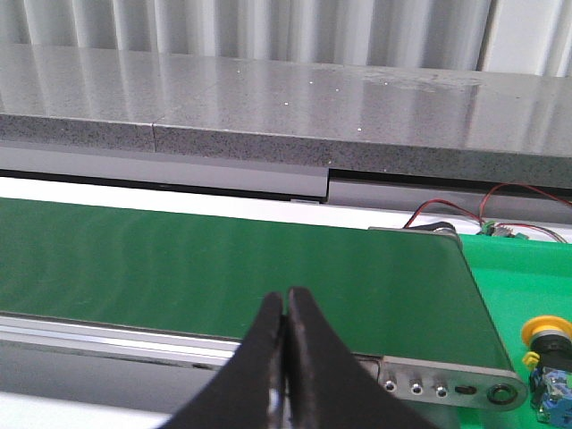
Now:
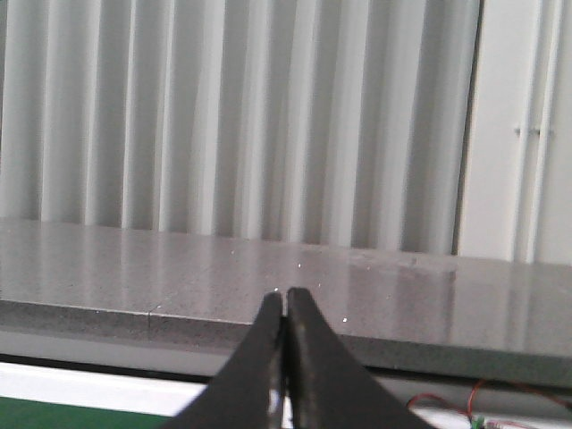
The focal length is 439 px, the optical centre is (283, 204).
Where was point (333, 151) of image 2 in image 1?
out of view
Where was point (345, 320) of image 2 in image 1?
[359, 129]
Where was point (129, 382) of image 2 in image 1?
[142, 192]
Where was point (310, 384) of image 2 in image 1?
on the gripper
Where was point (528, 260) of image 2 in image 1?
[559, 74]
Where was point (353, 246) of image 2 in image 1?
[369, 64]
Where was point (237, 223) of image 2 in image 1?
[242, 41]
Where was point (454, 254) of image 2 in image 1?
[479, 69]
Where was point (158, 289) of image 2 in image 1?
[161, 103]
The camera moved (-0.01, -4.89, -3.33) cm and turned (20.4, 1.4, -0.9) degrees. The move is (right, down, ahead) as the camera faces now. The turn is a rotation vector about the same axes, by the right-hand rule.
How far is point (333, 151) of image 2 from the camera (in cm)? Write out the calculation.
Match in image 1: out of view, so can't triangulate
Depth ≈ 105.4 cm
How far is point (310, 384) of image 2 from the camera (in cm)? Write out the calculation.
Match in image 1: it moves with the camera, so can't triangulate
Depth ≈ 7.3 cm
